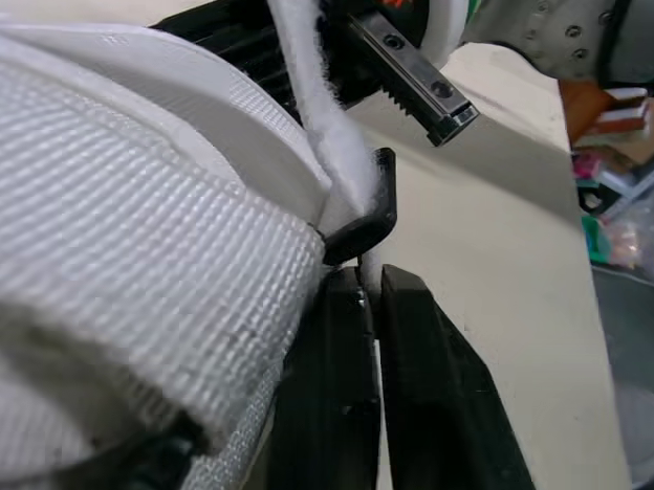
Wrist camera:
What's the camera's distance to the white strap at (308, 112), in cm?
8.7

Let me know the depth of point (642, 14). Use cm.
15.1

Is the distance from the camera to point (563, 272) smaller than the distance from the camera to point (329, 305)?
nope

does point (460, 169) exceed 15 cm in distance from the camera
yep

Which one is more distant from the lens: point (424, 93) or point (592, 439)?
point (592, 439)

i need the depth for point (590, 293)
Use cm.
17.2

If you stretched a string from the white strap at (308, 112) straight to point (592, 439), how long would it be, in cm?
13.2

